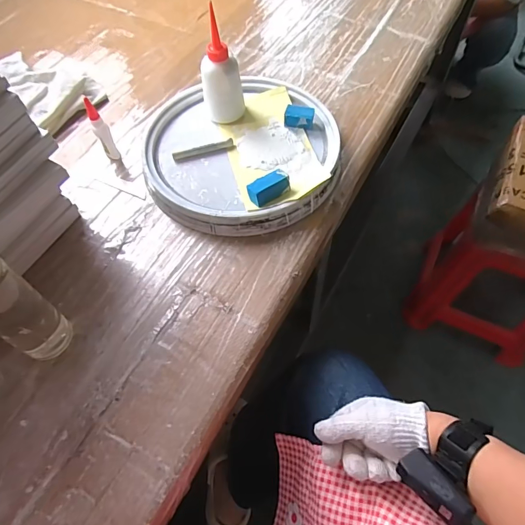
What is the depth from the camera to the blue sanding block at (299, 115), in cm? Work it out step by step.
Edge pixels: (283, 116), (314, 116)
Physical size across the view ≈ 4.7 cm
Size in the image = 314 - 283 = 31 px
Focal length ≈ 410 px
Depth = focal length * physical size / size in the image = 410 * 4.7 / 31 = 62.2 cm
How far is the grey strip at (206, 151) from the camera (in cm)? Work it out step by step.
Edge pixels: (173, 158), (233, 143)
Physical size across the view ≈ 9.4 cm
Size in the image = sqrt((233 - 173)^2 + (158 - 143)^2) = 62 px
Depth = focal length * physical size / size in the image = 410 * 9.4 / 62 = 62.2 cm
